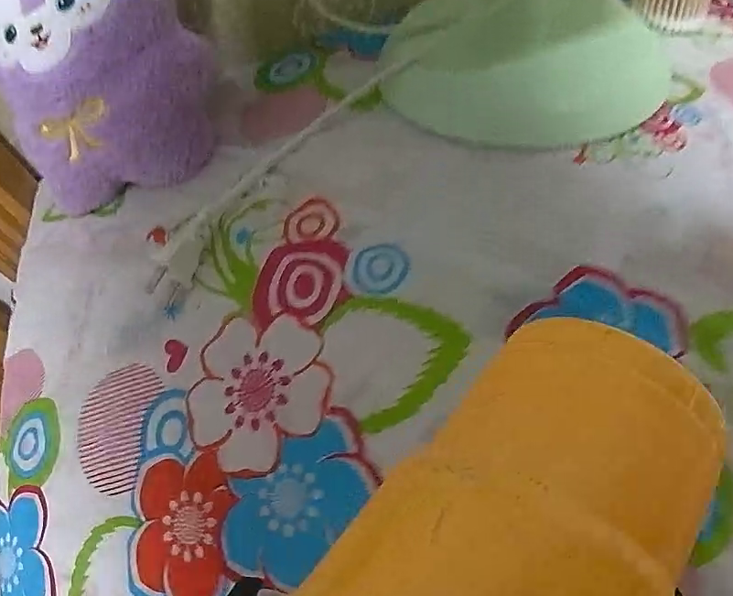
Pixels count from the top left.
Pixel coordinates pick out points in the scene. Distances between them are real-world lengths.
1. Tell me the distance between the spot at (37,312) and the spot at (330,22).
About 280 millimetres.
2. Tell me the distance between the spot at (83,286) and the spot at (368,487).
About 224 millimetres.
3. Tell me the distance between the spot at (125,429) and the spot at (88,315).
About 86 millimetres.
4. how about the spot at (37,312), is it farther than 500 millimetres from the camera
no
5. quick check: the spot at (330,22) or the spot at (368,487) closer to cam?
The spot at (368,487) sits closer.
